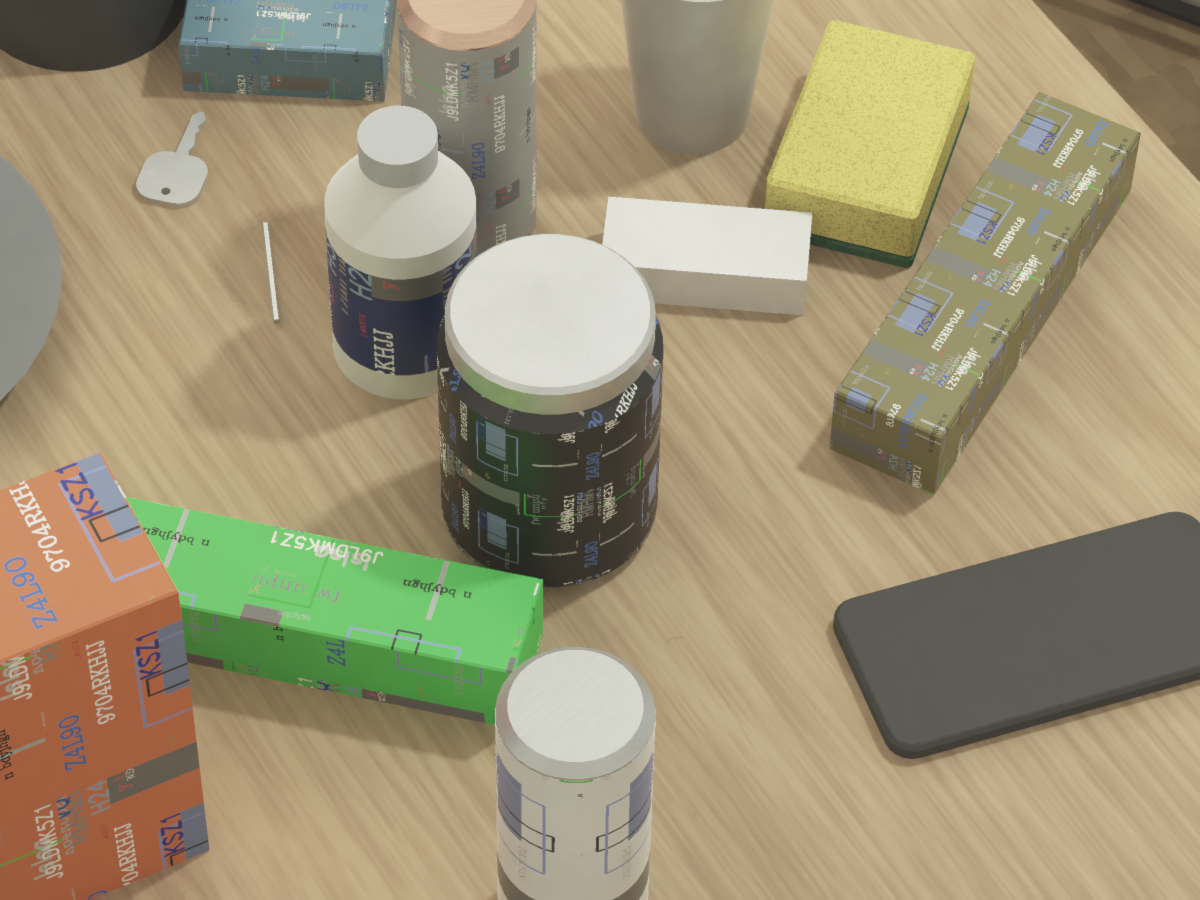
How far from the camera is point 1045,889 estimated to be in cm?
142.7

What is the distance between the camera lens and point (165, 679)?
4.401ft

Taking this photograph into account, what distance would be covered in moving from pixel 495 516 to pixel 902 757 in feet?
0.572

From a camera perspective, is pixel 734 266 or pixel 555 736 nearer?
pixel 555 736

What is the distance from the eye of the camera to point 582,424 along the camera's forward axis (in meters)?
1.428

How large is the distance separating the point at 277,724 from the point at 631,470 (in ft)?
0.527

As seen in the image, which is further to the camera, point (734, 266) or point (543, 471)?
point (734, 266)

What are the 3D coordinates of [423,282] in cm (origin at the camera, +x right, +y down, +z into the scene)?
(-6.7, -6.4, 151.0)

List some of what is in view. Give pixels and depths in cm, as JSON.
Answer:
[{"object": "box", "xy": [345, 612], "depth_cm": 145.4}, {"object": "can", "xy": [478, 100], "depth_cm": 152.5}]

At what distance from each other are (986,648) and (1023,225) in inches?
7.43

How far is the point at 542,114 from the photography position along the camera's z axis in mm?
1659

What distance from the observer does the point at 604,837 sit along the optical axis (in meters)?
1.330

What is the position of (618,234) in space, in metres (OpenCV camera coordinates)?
(0.007, -0.086, 1.590)

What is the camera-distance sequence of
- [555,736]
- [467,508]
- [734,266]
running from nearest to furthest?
[555,736] → [467,508] → [734,266]

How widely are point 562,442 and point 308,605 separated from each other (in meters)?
0.113

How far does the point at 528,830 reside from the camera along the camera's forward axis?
4.369 ft

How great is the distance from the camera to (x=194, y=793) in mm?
1401

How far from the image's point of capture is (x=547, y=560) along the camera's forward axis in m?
1.487
